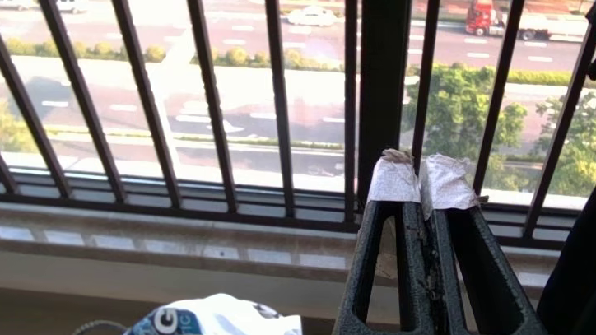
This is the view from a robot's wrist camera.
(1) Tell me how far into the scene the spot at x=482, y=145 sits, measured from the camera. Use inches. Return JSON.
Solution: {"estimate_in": 39.3}
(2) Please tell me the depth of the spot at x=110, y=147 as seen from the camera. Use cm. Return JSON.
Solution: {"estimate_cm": 122.6}
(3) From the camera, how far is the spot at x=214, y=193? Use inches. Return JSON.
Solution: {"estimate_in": 50.0}
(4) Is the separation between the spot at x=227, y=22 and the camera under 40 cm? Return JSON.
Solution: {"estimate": false}
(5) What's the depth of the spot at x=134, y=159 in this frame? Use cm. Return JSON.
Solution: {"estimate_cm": 124.7}
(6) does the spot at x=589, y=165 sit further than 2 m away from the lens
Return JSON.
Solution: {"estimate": false}
